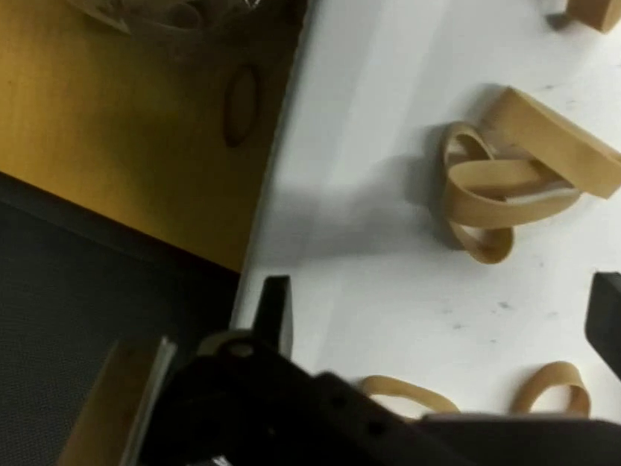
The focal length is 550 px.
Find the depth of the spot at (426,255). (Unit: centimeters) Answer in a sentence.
The spot at (426,255) sits about 22.2 centimetres away.

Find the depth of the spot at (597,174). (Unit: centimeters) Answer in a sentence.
The spot at (597,174) sits about 17.8 centimetres away.

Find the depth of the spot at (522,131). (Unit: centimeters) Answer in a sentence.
The spot at (522,131) sits about 17.8 centimetres away.

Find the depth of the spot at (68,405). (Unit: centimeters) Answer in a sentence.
The spot at (68,405) sits about 34.7 centimetres away.

